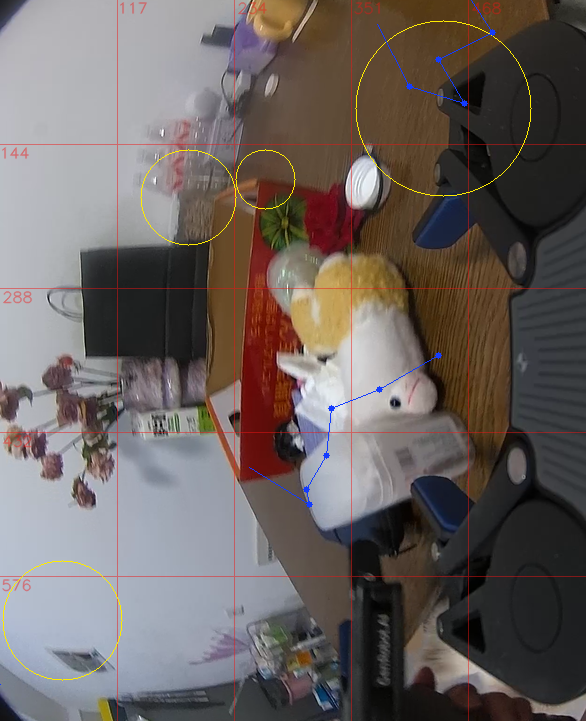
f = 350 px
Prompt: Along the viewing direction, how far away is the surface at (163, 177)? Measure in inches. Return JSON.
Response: {"estimate_in": 27.8}

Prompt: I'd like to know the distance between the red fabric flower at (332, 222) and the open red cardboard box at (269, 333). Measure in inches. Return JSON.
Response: {"estimate_in": 5.1}

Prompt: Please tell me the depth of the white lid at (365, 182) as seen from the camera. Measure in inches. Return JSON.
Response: {"estimate_in": 9.4}

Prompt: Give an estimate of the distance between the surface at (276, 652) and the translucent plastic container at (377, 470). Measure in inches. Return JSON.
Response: {"estimate_in": 75.1}

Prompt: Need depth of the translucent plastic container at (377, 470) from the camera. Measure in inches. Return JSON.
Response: {"estimate_in": 6.0}

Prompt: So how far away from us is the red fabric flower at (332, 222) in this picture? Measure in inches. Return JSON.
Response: {"estimate_in": 10.6}

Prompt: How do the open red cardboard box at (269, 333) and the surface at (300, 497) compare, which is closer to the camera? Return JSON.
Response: {"estimate": "open red cardboard box at (269, 333)"}

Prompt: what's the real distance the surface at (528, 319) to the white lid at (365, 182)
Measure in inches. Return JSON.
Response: {"estimate_in": 9.0}

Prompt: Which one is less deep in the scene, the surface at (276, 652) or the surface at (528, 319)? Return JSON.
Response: {"estimate": "surface at (528, 319)"}

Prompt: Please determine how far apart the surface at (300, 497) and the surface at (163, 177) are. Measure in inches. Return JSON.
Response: {"estimate_in": 29.1}

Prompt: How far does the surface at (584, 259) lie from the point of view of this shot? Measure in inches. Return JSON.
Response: {"estimate_in": 1.4}

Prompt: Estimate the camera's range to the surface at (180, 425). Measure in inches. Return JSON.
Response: {"estimate_in": 35.0}

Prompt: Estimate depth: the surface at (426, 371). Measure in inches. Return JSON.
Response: {"estimate_in": 8.6}

